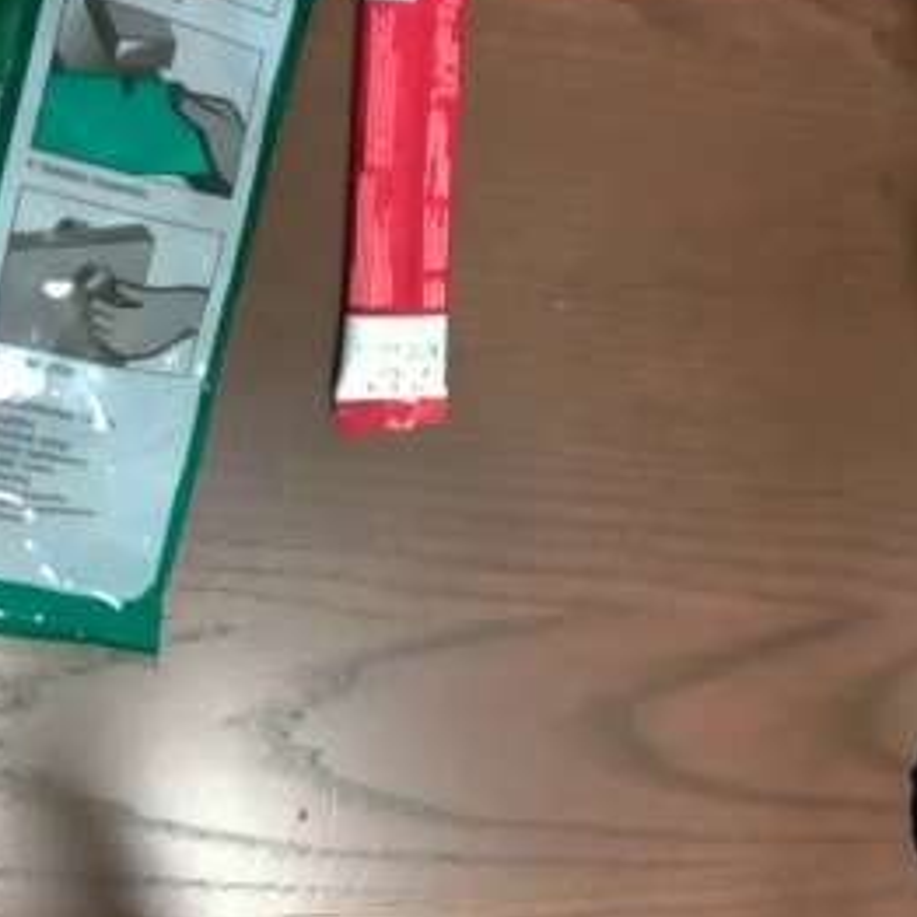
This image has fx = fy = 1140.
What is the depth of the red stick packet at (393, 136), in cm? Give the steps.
True size ≈ 2.7 cm
Edge pixels: (358, 135), (456, 139)
Size in pixels = sqrt((456 - 358)^2 + (139 - 135)^2) = 98 px
Distance from the camera = focal length * true size / size in pixels = 1140 * 2.7 / 98 = 31.4 cm
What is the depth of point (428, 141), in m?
0.306
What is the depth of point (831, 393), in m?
0.372
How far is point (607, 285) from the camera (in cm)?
34.0
